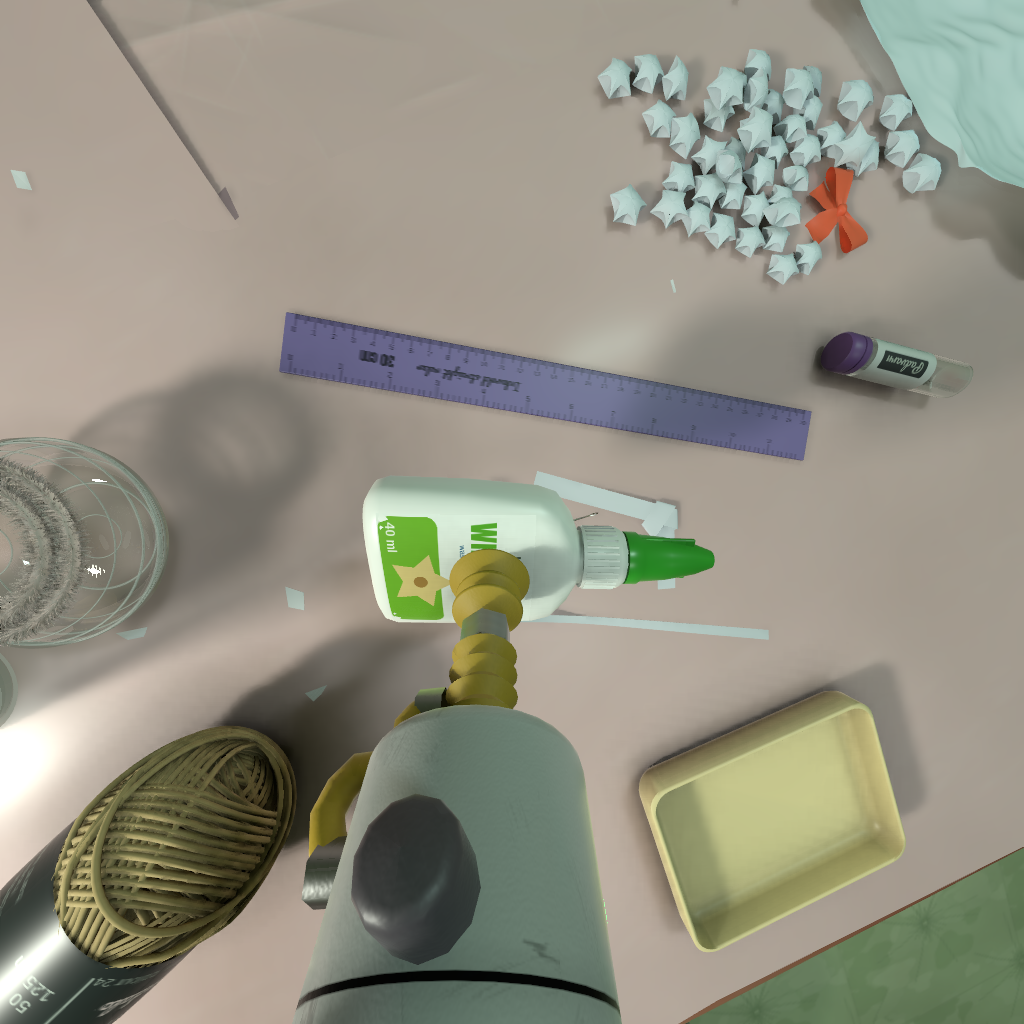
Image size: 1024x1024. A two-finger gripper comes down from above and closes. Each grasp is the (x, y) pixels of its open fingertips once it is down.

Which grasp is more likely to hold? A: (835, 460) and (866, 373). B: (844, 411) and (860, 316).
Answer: B

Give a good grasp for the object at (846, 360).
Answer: [[857, 401], [873, 333]]

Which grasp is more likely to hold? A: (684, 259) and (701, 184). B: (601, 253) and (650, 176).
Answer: B

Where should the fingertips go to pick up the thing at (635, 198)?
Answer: [[610, 182], [636, 241]]

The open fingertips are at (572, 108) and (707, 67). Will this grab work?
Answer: Yes

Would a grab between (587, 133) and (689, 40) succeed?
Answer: Yes

